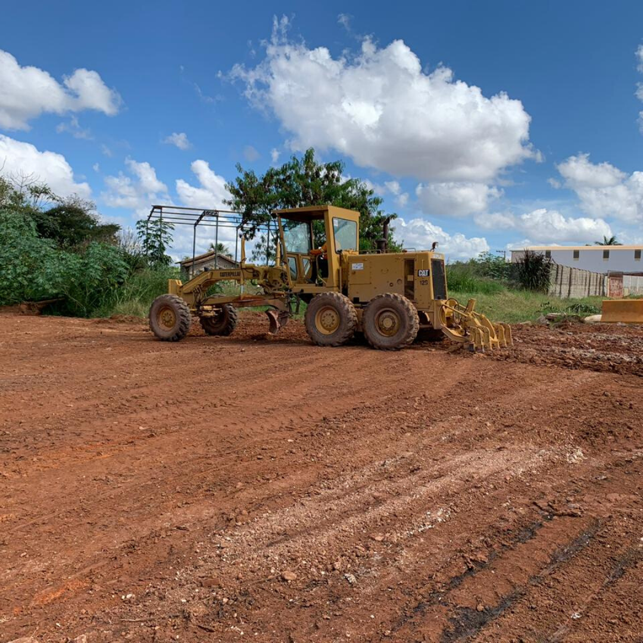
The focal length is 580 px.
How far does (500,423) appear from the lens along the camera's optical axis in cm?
575

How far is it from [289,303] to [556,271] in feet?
75.7

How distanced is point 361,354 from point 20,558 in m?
7.16

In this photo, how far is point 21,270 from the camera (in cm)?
1803

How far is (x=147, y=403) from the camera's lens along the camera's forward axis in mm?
6246

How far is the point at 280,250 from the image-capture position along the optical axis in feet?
37.6

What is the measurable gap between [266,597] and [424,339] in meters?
8.99

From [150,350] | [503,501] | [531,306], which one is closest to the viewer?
[503,501]

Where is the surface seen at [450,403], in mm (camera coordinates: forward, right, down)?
(6512, 1456, 927)

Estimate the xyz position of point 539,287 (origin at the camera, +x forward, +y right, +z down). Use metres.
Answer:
(30.47, 11.45, -1.77)

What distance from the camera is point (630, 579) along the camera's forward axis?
9.57 ft

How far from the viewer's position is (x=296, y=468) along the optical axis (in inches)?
173

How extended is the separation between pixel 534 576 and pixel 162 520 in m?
2.12

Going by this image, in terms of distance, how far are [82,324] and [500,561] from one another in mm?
14987

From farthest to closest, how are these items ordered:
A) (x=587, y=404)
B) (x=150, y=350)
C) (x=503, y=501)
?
1. (x=150, y=350)
2. (x=587, y=404)
3. (x=503, y=501)

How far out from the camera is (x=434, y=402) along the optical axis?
21.5 ft

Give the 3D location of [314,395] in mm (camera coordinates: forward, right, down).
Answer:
(6852, -81, 870)

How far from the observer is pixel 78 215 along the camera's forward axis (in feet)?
101

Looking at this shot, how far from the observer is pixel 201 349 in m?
10.5

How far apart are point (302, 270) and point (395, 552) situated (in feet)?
28.6

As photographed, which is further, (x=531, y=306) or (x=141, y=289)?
(x=531, y=306)

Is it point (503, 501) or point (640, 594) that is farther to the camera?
point (503, 501)

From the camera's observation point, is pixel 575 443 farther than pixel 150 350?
No
